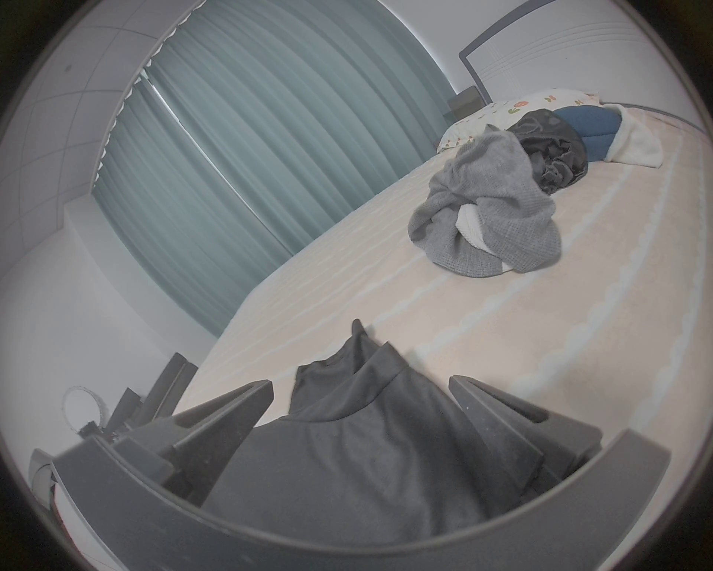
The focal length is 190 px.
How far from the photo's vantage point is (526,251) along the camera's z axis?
0.141 meters

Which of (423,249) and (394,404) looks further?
(423,249)

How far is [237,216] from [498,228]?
166.7 cm

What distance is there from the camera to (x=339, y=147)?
1103 mm

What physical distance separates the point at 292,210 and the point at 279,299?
937mm

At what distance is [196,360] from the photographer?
5.742ft

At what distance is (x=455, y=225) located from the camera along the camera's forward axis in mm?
225

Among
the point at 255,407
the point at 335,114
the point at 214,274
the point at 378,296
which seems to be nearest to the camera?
the point at 255,407

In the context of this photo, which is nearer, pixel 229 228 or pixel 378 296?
pixel 378 296

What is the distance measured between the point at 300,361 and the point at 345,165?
1277mm

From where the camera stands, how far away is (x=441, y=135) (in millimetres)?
1087

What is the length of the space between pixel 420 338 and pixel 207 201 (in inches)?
71.14

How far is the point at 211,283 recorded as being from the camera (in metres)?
1.650

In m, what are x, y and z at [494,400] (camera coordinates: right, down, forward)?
(0.054, 0.045, 0.059)

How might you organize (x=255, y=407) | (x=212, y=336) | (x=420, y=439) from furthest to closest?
1. (x=212, y=336)
2. (x=420, y=439)
3. (x=255, y=407)

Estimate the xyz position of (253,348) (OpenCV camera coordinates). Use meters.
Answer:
(-0.265, 0.162, 0.450)

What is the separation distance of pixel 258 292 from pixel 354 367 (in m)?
1.057

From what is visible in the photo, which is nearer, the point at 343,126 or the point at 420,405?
the point at 420,405

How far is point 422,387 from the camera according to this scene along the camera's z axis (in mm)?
134

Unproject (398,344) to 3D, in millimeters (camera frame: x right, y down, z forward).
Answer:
(45, 62, 197)

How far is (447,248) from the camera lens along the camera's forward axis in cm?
21.9

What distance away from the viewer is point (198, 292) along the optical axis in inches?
67.39

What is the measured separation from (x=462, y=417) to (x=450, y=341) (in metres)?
0.073
